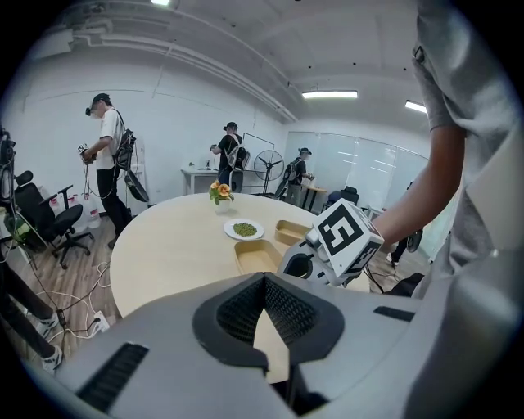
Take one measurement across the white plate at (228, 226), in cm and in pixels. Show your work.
Physical span ~ 15.3 cm
Edges: (223, 229), (263, 229)
Span in pixels = 263 - 223 = 40 px
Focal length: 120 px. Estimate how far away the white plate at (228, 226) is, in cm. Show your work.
Depth = focal length * physical span / span in pixels = 120 * 15.3 / 40 = 45.9 cm
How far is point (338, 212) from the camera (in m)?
0.15
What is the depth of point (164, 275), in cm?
22.3
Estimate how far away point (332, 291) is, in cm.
6.2
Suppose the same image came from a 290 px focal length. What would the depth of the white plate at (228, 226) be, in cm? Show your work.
Depth = focal length * physical span / span in pixels = 290 * 15.3 / 40 = 110.9 cm
